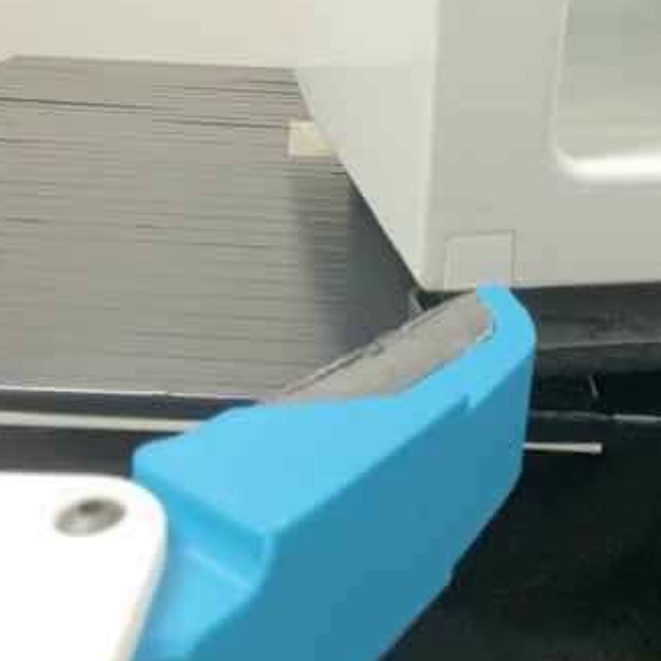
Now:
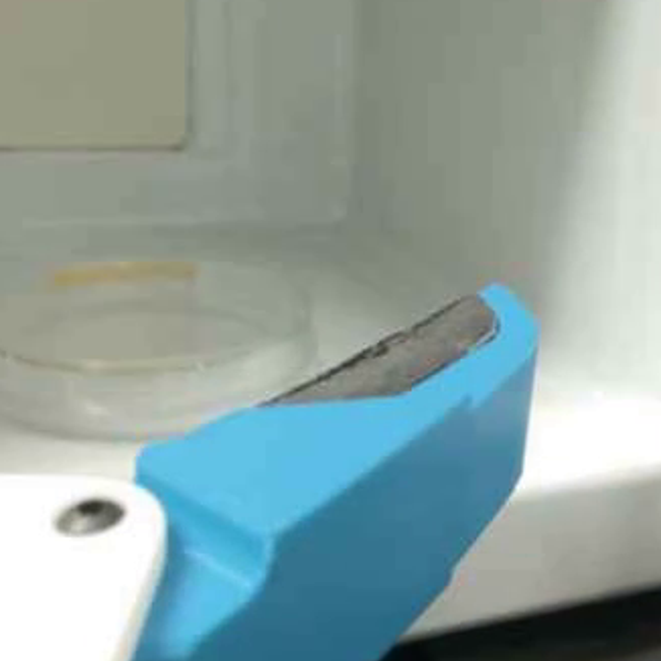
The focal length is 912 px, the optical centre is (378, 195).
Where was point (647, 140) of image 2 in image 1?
out of view
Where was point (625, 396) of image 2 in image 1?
out of view
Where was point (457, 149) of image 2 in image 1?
out of view
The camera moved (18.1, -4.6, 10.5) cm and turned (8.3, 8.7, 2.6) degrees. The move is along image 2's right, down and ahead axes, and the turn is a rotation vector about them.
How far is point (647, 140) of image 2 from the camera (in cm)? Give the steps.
Match in image 1: out of view, so can't triangulate
Depth by eye ≈ 23.6 cm
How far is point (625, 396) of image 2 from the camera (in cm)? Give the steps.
Match in image 1: out of view, so can't triangulate
Depth by eye ≈ 24.5 cm
